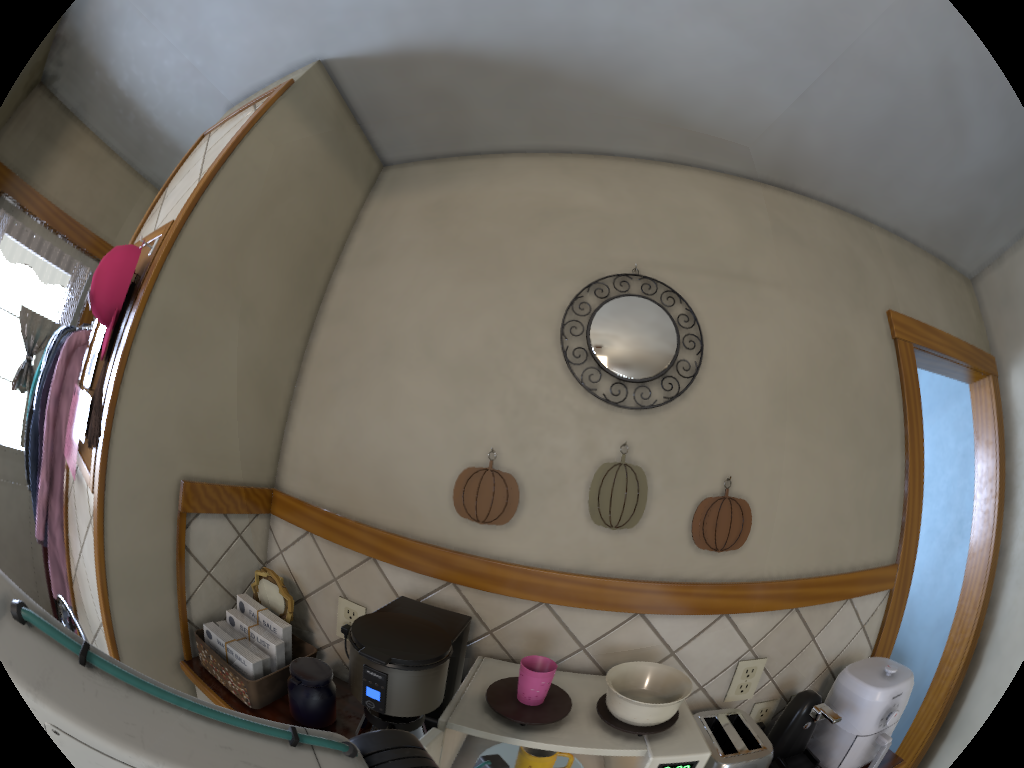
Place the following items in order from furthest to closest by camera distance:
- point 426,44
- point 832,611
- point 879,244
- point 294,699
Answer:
point 879,244 > point 426,44 > point 832,611 > point 294,699

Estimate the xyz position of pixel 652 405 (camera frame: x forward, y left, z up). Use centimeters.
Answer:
(72.2, -30.6, -4.7)

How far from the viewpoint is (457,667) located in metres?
0.545

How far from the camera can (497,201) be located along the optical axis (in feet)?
3.154

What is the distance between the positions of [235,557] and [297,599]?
210mm

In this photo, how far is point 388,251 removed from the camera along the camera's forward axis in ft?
3.208

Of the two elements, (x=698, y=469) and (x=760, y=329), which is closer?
(x=698, y=469)

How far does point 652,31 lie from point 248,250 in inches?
45.02

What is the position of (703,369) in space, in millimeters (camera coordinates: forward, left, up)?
(731, -444, 34)

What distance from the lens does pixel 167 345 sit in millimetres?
477

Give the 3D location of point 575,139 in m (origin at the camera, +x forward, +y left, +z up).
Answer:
(0.919, -0.203, 0.781)

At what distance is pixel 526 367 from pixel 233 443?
77.1 cm

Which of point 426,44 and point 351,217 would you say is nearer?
point 426,44

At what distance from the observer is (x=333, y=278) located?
0.992 m

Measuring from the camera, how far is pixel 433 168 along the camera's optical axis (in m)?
1.062

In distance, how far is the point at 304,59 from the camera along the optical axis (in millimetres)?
608

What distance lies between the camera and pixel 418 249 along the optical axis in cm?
95.7

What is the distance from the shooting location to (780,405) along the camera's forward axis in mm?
672

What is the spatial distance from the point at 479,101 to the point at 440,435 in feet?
3.210

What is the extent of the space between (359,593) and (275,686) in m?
0.348

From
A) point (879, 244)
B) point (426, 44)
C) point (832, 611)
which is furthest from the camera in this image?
point (879, 244)

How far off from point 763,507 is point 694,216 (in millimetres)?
801

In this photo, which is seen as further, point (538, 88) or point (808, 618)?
point (538, 88)
